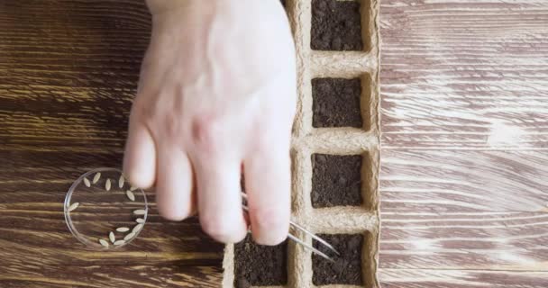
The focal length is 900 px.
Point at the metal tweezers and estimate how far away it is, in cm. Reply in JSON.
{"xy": [301, 241], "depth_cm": 53.7}
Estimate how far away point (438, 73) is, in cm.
58.5
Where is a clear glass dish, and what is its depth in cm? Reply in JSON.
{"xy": [105, 210], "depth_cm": 57.6}
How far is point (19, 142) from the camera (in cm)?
57.6
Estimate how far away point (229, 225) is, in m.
0.488
